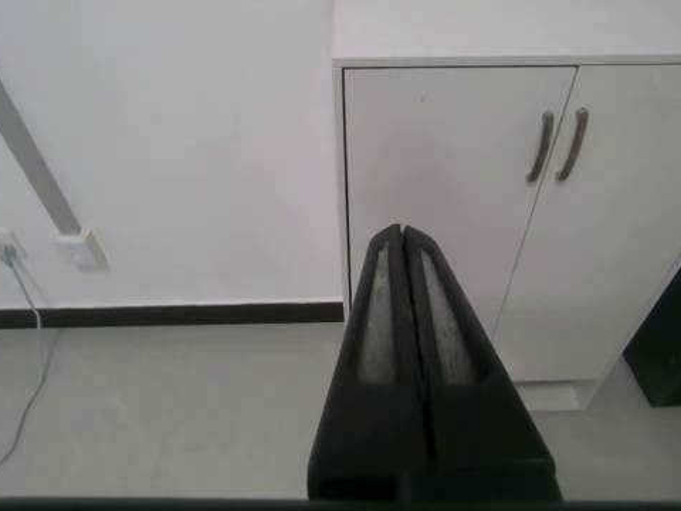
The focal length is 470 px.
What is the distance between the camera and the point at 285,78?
0.755m

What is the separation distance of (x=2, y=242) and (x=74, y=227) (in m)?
0.174

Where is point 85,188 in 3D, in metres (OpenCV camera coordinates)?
(-0.480, -0.127, 0.902)

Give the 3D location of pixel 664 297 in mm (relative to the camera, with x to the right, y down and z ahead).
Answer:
(655, 84, 900)

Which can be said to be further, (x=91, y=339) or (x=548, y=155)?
(x=91, y=339)

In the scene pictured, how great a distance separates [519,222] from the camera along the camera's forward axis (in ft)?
1.985

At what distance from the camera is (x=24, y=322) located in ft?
3.843

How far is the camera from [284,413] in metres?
1.002

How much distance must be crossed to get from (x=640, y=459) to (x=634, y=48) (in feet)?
2.746

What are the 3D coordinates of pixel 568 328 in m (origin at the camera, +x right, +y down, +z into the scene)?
(0.388, 0.124, 0.770)

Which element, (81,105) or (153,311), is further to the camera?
(153,311)

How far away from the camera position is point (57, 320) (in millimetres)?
1160

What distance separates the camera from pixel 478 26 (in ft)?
1.661

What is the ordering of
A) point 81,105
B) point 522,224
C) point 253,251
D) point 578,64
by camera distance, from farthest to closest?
point 253,251
point 81,105
point 522,224
point 578,64

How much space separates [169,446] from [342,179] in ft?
2.415

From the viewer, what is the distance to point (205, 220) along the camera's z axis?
95.5 centimetres

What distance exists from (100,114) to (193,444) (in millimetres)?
656

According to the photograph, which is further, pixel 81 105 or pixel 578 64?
pixel 81 105

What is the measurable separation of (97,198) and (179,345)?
0.397m

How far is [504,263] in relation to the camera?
65.9cm

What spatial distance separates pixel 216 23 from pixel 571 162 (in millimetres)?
540

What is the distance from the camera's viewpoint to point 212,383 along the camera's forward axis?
105.9 centimetres

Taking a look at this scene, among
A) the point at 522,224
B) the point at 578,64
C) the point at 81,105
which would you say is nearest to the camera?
the point at 578,64
